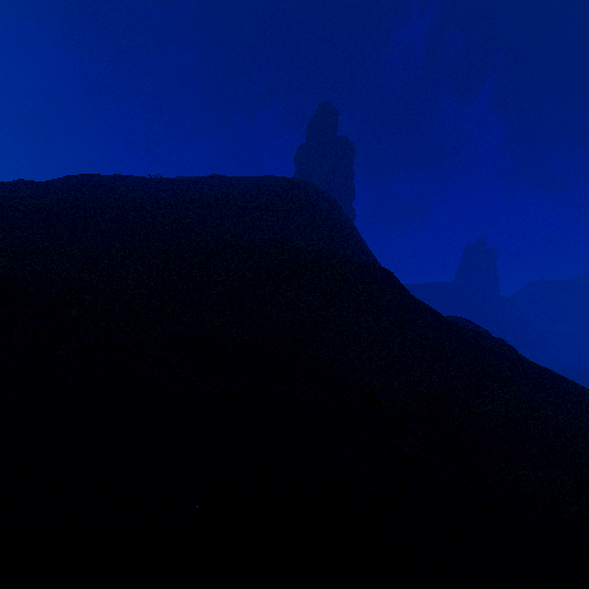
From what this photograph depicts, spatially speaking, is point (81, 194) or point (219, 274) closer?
point (219, 274)

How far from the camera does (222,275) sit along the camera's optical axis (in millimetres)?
22853

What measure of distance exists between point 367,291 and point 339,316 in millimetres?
3667

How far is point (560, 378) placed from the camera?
87.2ft

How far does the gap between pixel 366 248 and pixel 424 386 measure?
26.7m

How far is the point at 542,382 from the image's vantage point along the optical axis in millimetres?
25344

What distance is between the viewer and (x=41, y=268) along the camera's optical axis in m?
20.3

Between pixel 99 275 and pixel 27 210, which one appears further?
pixel 27 210

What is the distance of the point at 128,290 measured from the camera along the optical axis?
2064 cm

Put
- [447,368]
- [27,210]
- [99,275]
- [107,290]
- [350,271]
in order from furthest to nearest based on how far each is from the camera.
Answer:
[27,210] → [350,271] → [447,368] → [99,275] → [107,290]

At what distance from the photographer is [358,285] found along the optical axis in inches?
1049

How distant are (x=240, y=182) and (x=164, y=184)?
8571 millimetres

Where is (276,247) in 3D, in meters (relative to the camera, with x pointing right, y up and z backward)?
(-1.10, 3.18, -27.82)

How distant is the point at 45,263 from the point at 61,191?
17686mm

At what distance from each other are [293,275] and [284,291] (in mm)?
1939

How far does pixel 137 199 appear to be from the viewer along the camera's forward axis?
35522mm

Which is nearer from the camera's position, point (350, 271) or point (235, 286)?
point (235, 286)

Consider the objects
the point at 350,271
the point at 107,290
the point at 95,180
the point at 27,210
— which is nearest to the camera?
the point at 107,290

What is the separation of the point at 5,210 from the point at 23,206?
1734 mm

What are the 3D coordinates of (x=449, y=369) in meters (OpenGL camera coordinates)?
(9.38, -4.56, -23.86)

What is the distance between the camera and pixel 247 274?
23398 millimetres

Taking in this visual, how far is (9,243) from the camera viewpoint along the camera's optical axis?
24.9 m

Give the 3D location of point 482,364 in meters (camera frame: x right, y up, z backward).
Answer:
(11.92, -4.45, -24.77)
